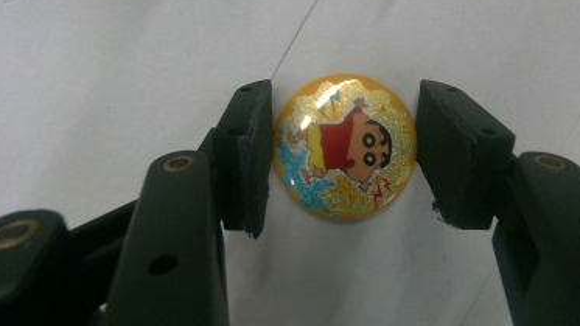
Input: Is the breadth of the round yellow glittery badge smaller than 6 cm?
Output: yes
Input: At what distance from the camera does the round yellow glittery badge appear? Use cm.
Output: 9.2 cm
